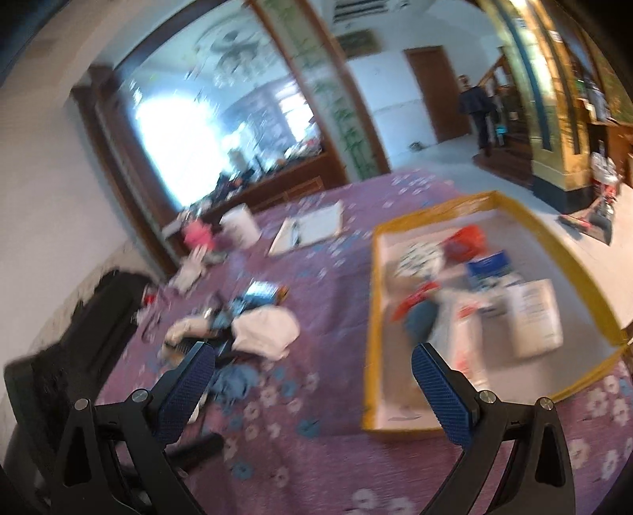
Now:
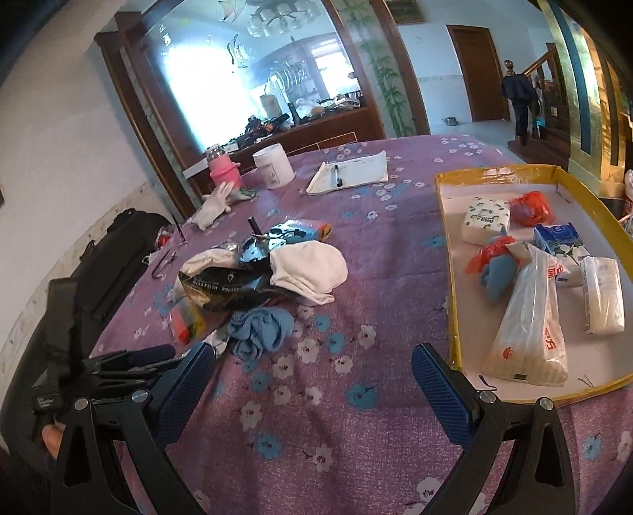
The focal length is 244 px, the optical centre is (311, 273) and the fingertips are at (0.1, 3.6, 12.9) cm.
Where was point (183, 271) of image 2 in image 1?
[167, 339]
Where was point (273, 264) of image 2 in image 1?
[234, 331]
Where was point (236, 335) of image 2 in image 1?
[213, 388]
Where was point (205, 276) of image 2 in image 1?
[185, 343]
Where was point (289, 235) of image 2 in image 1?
[249, 302]
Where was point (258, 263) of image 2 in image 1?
[224, 329]
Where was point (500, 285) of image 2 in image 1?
[419, 329]
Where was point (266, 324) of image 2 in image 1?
[235, 378]
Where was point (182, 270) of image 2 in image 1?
[167, 338]
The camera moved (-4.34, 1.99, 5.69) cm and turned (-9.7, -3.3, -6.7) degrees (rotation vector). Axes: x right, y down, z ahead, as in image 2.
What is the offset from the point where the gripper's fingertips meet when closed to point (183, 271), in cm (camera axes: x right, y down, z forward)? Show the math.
Match in image 1: (167, 339)
Lens distortion: too large to triangulate
Depth by eye ≈ 28.5 cm
Right of the camera ≈ -16.7 cm
Down from the camera ≈ -0.3 cm
Offset = (right, down, depth) − fingertips = (-16.7, -0.3, 28.5) − (0.1, 3.6, 12.9) = (-16.8, -3.9, 15.6) cm
Would closing now pinch that exact spot? no
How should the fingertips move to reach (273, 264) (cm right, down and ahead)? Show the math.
Match in image 1: (234, 331)
Lens distortion: too large to triangulate
Depth by eye ≈ 23.3 cm
Right of the camera = (x − centre x) × depth / focal length = (273 − 311) × 23.3 / 244 = -3.6 cm
Down from the camera = (y − centre y) × depth / focal length = (264 − 273) × 23.3 / 244 = -0.9 cm
Offset = (right, down, depth) − fingertips = (-3.6, -0.9, 23.3) − (0.1, 3.6, 12.9) = (-3.7, -4.5, 10.4) cm
Would closing now pinch that exact spot? no
